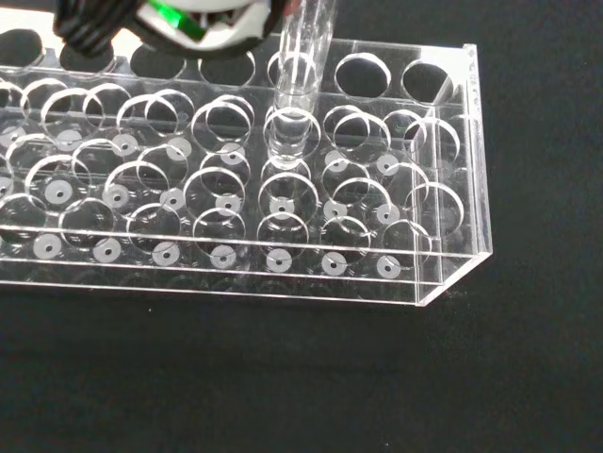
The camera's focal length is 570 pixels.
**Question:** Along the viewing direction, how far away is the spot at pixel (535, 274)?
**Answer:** ~0.263 m

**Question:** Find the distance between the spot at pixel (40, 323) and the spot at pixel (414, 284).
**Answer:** ~0.155 m

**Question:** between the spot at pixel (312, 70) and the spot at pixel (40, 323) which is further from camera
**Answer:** The spot at pixel (40, 323)

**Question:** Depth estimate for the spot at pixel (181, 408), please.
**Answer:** ~0.227 m

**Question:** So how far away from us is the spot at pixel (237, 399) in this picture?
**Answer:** ~0.230 m

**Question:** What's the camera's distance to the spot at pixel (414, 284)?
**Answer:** ~0.252 m

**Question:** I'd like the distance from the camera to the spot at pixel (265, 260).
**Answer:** ~0.247 m

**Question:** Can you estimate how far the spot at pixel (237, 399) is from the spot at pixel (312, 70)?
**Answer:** ~0.130 m

